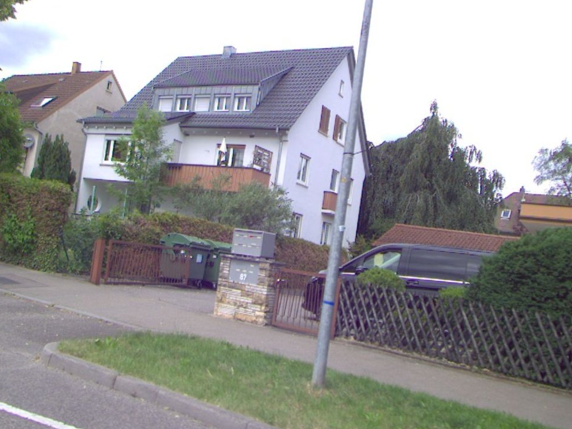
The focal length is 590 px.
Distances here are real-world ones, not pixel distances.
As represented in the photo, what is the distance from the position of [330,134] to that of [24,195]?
19410 mm

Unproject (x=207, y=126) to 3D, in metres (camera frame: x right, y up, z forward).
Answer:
(-3.85, 4.10, 28.56)

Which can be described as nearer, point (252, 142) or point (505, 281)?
point (505, 281)

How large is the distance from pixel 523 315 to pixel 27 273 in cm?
1023

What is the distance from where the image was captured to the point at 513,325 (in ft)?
26.6

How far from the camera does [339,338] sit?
9414 mm

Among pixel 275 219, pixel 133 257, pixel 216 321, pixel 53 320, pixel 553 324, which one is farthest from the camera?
pixel 275 219

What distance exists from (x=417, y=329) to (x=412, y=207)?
90.9 ft

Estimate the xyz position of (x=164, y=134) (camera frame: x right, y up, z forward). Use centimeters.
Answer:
(-591, 370, 2852)

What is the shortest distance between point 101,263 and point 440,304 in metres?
7.51

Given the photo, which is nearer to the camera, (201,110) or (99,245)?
(99,245)

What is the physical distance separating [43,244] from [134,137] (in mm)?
14153

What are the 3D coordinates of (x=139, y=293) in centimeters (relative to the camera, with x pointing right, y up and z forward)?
(-319, -164, 1261)

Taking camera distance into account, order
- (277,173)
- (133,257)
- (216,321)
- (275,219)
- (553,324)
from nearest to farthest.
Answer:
(553,324) → (216,321) → (133,257) → (275,219) → (277,173)

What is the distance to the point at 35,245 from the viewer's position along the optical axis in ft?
44.9

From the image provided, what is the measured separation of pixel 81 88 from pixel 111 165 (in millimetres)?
11726

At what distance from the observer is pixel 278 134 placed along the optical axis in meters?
26.9

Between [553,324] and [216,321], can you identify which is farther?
[216,321]

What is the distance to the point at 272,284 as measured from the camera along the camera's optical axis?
10.3 meters

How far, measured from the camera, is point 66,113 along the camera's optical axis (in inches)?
1459

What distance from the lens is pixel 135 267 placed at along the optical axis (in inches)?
628

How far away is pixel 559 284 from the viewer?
789cm

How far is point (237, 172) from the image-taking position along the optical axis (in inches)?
1038
